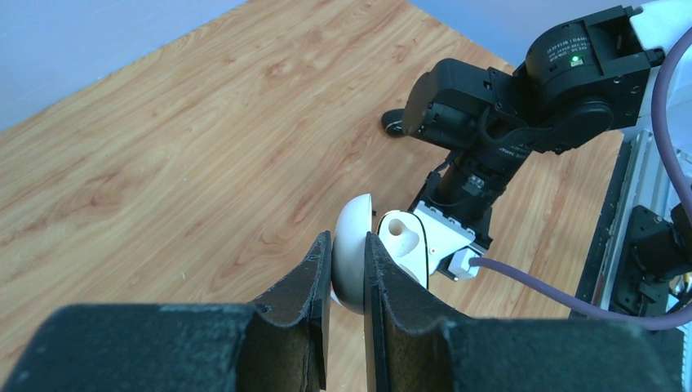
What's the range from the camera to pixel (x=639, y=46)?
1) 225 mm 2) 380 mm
1
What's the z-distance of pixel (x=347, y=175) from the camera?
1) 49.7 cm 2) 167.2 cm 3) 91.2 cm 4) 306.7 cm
1
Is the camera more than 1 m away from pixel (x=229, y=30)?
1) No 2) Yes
1
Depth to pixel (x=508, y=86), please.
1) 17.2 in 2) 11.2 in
2
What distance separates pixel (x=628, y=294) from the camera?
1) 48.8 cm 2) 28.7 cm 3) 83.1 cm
1
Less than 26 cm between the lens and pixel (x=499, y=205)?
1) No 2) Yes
1
